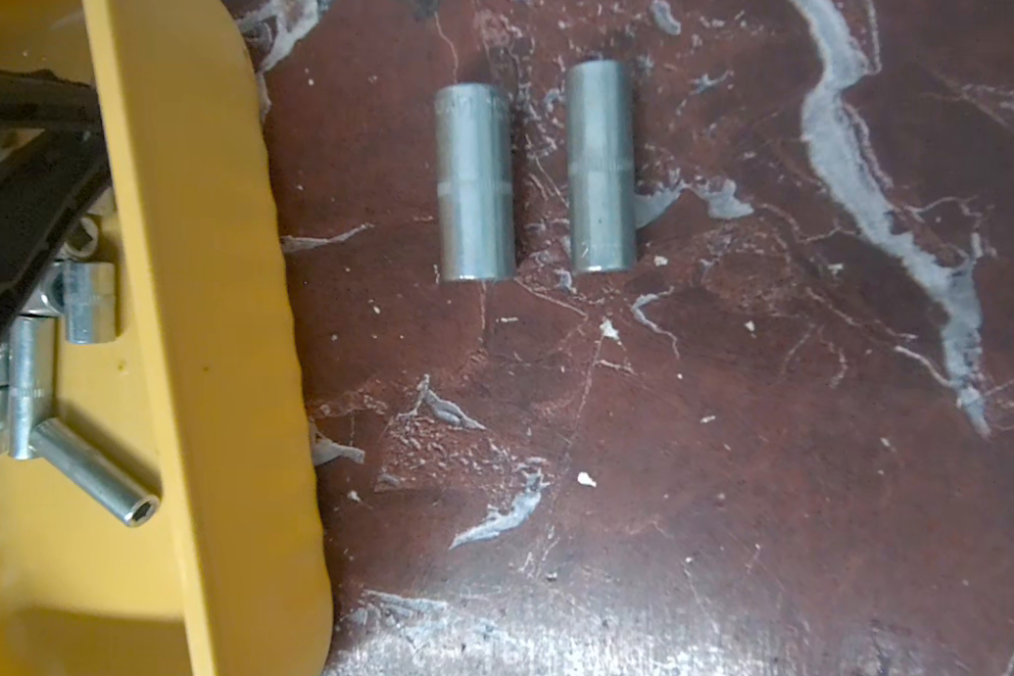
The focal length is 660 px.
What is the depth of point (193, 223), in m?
0.158
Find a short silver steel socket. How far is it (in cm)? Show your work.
Position in the image: (59, 447)
Edge pixels: (36, 427), (150, 517)
Span in the image = √((150 − 36)² + (517 − 427)²) = 145 px
Real span ≈ 4.8 cm
Depth = focal length × real span / span in the image = 660 × 4.8 / 145 = 21.8 cm
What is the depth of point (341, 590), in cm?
21.4
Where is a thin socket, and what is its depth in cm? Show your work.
Position in the image: (470, 108)
Edge pixels: (438, 183), (510, 181)
Span in the image = √((510 − 438)² + (183 − 181)²) = 72 px
Real span ≈ 1.9 cm
Depth = focal length × real span / span in the image = 660 × 1.9 / 72 = 17.4 cm
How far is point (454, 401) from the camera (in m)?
0.198
